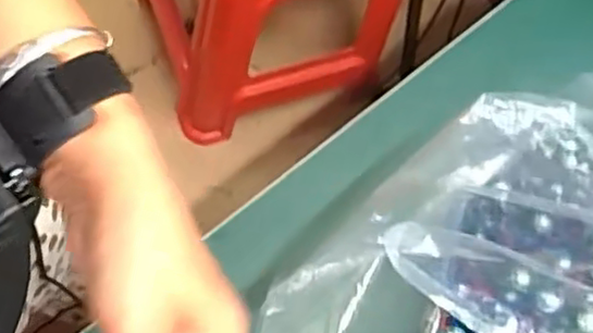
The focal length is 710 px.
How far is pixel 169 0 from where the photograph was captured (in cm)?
132.9

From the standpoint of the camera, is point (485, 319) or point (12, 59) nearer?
point (12, 59)

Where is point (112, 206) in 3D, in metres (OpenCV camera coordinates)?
(-0.073, 0.016, 0.276)

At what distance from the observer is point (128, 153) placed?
10.97 inches

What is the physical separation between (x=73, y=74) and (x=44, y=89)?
1.4 cm

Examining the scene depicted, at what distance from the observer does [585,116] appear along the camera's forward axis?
0.58m

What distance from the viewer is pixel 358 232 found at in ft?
1.50

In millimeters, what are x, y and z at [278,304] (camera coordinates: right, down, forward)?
(-13, 90, 463)

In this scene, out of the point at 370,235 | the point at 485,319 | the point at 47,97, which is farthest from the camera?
the point at 370,235

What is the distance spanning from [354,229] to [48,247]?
0.28 metres

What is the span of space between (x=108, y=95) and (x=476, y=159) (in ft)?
1.04

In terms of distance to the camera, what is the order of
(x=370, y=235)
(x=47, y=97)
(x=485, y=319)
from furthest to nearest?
(x=370, y=235)
(x=485, y=319)
(x=47, y=97)

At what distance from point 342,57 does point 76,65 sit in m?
1.00

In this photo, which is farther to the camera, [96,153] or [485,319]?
[485,319]

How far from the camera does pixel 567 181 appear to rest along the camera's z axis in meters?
0.56

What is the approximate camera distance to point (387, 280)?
0.59m

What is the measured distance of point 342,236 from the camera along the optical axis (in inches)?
18.16

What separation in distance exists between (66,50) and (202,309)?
0.12m

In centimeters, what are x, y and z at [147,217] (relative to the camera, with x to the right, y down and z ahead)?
(-6.0, 2.0, 27.8)

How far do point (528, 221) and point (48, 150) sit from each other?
376 mm

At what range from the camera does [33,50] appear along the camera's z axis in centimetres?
27.8

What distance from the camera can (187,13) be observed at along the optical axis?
4.853 ft
